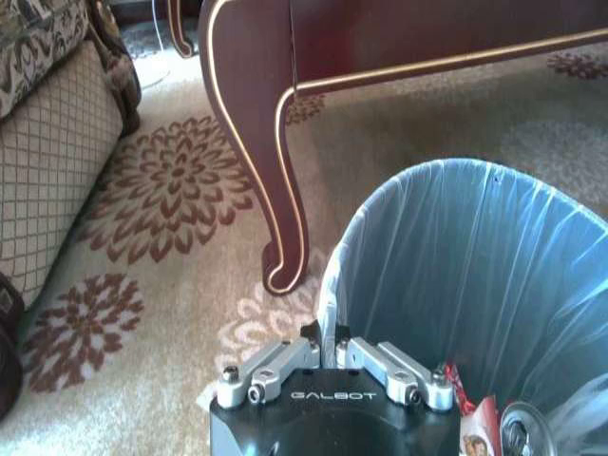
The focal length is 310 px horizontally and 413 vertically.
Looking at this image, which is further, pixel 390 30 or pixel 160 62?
pixel 160 62

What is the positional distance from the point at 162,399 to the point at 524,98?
1247mm

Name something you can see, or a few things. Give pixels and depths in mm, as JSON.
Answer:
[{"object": "thin liner", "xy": [456, 275], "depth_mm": 271}]

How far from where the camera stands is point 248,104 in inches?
18.05

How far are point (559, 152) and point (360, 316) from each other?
0.914 metres

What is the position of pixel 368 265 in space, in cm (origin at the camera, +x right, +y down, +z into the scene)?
(4.8, 2.1, 24.6)

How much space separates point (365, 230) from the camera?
0.773 ft

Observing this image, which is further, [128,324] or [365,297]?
[128,324]

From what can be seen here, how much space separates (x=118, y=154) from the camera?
1.045 metres

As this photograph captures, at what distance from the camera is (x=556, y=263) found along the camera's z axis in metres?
0.226

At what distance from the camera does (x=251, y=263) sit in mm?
706

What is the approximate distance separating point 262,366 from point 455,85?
121.5cm

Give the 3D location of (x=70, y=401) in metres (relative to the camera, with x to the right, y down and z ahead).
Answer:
(-0.407, 0.221, 0.527)

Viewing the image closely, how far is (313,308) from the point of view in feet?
1.998

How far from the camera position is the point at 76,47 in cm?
78.8

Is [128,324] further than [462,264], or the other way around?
[128,324]

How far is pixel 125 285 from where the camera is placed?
694 millimetres

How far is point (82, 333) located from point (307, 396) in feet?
2.197
